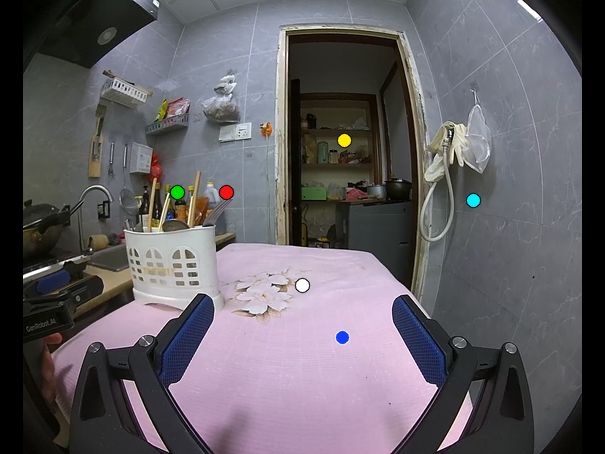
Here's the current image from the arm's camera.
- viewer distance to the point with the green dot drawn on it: 973 millimetres.
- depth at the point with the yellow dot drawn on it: 2169 millimetres.
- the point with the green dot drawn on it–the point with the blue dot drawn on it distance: 1061 millimetres.
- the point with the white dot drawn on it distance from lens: 402 millimetres.
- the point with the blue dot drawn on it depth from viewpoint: 235 millimetres.
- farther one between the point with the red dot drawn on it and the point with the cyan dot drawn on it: The point with the red dot drawn on it.
